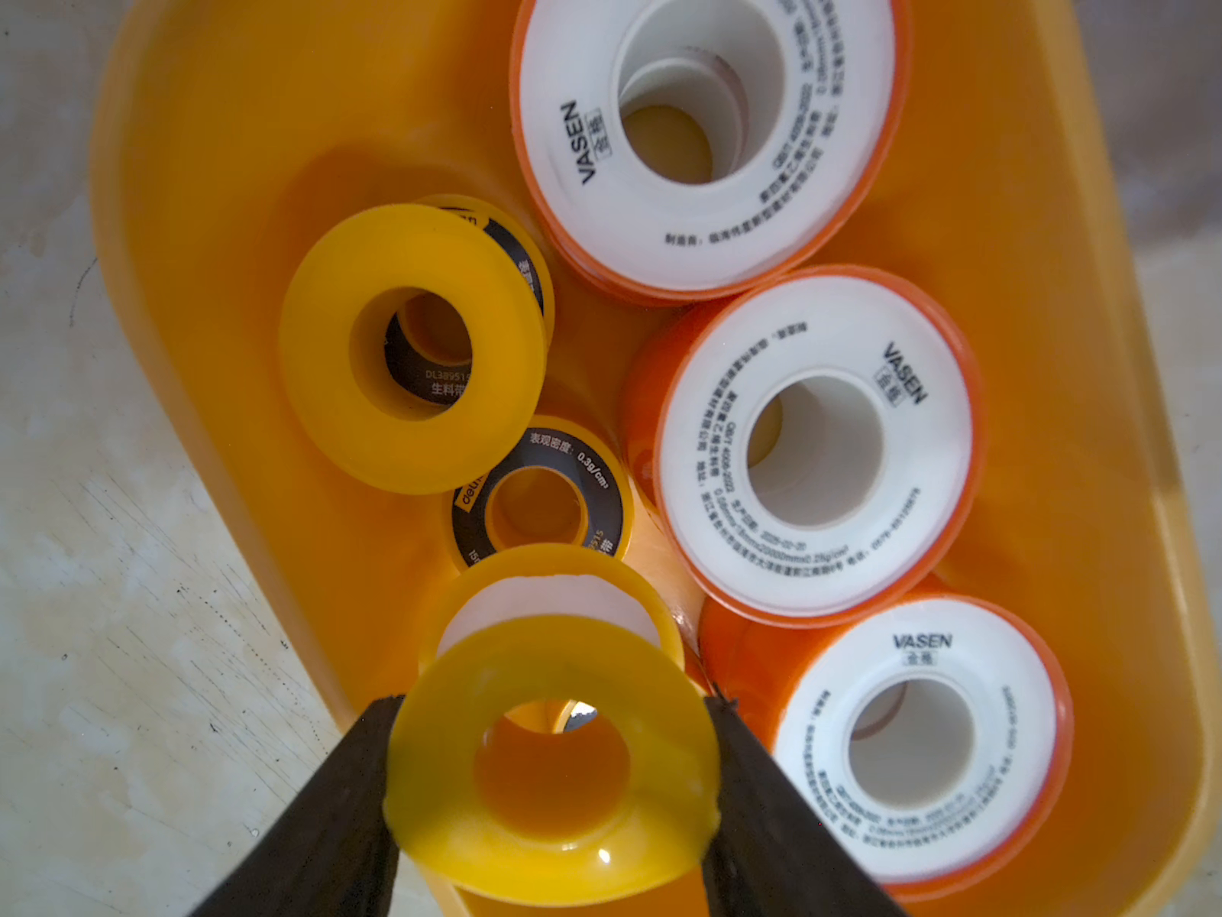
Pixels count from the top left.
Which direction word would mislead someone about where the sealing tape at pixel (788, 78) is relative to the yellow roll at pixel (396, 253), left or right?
left
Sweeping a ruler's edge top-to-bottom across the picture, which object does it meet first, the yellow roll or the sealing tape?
the sealing tape
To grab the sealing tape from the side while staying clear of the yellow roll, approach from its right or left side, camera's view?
right
